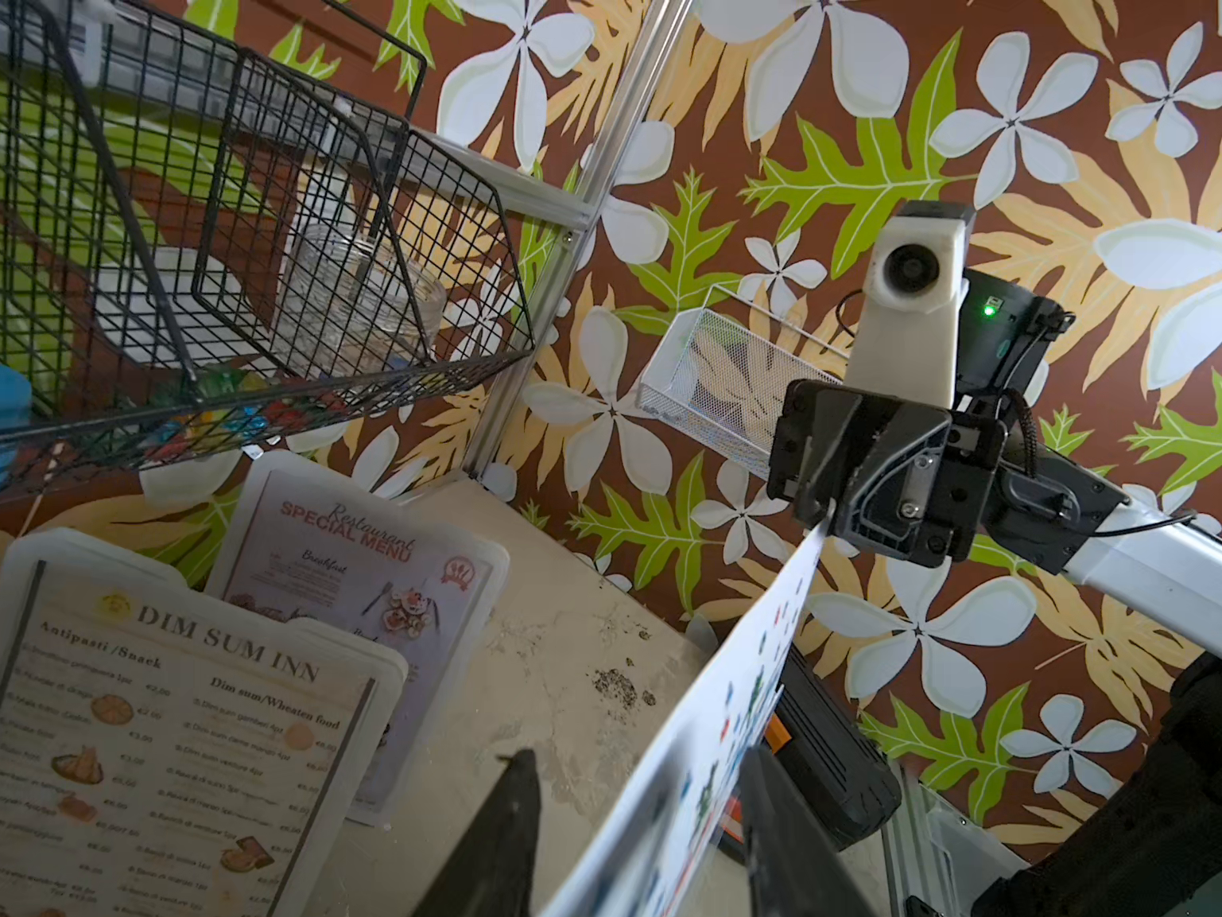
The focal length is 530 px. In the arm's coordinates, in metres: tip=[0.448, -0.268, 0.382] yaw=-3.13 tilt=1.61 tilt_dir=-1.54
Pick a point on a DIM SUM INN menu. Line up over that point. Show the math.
DIM SUM INN menu: at (160, 725)
Where the gripper would land: (648, 773)
Gap right in the picture ≈ -0.148 m
Gap up in the picture ≈ 0.116 m
Picture right, in the arm's axes = (cos(yaw), sin(yaw)) = (cos(-3.13), sin(-3.13)) = (-1.000, -0.012)
Picture up, in the arm's axes = (-sin(yaw), cos(yaw)) = (0.012, -1.000)
Move = gap right * picture right + gap up * picture up = -0.148 * (-1.000, -0.012) + 0.116 * (0.012, -1.000) = (0.149, -0.114) m
Target = tip + move = (0.448, -0.268) + (0.149, -0.114) = (0.597, -0.382) m
Length of the move = sqrt(0.149^2 + (-0.114)^2) = 0.188 m
Lined up to begin with (within 0.02 m)? 0.188 >= 0.02, so no
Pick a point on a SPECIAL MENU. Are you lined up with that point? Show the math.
SPECIAL MENU: at (374, 578)
Where the gripper would land: (648, 773)
Gap right in the picture ≈ -0.104 m
Gap up in the picture ≈ 0.230 m
Picture right, in the arm's axes = (cos(yaw), sin(yaw)) = (cos(-3.13), sin(-3.13)) = (-1.000, -0.012)
Picture up, in the arm's axes = (-sin(yaw), cos(yaw)) = (0.012, -1.000)
Move = gap right * picture right + gap up * picture up = -0.104 * (-1.000, -0.012) + 0.230 * (0.012, -1.000) = (0.107, -0.229) m
Target = tip + move = (0.448, -0.268) + (0.107, -0.229) = (0.555, -0.497) m
Length of the move = sqrt(0.107^2 + (-0.229)^2) = 0.253 m
Lined up (within 0.02 m)? 0.253 >= 0.02, so no
